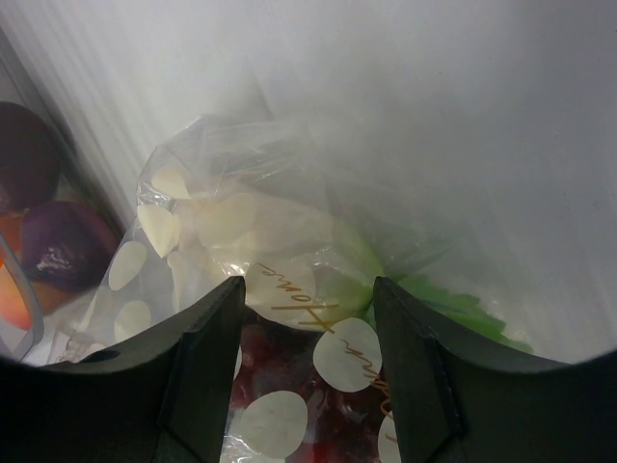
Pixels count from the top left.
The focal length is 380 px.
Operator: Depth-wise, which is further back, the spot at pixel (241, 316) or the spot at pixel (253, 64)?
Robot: the spot at pixel (253, 64)
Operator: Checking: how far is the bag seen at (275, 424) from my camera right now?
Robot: 5.4 in
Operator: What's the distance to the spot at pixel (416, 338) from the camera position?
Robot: 3.5 in
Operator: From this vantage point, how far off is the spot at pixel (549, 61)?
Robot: 4.9 in
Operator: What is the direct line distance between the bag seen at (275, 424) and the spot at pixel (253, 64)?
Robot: 6.5 in
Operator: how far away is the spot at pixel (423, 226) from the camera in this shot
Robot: 6.6 in
